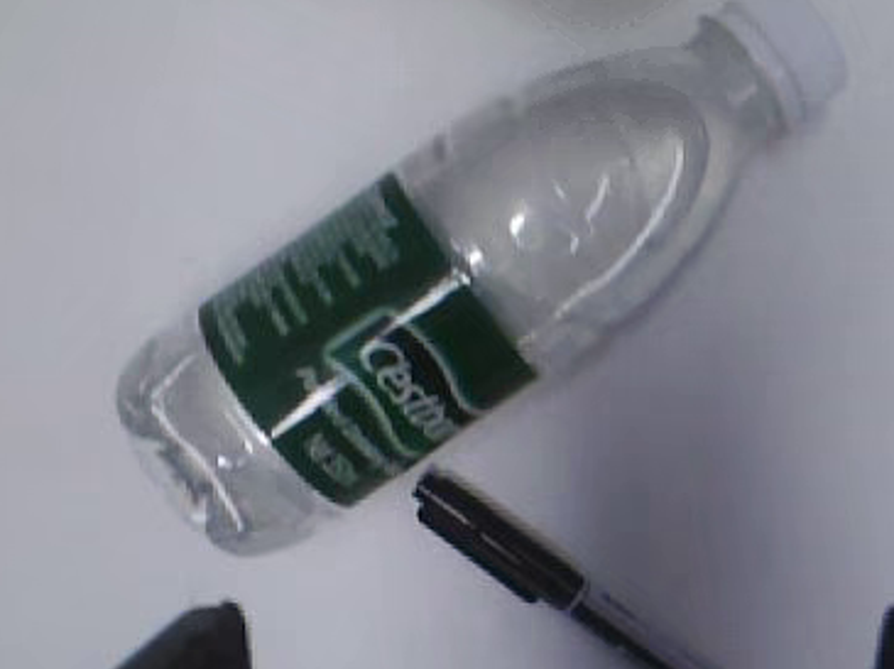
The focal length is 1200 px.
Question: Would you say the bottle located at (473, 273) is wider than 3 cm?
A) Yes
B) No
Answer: A)

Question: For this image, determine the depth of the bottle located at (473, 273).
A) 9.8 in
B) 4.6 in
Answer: A)

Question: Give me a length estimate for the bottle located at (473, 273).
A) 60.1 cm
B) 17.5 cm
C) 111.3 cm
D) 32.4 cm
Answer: B)

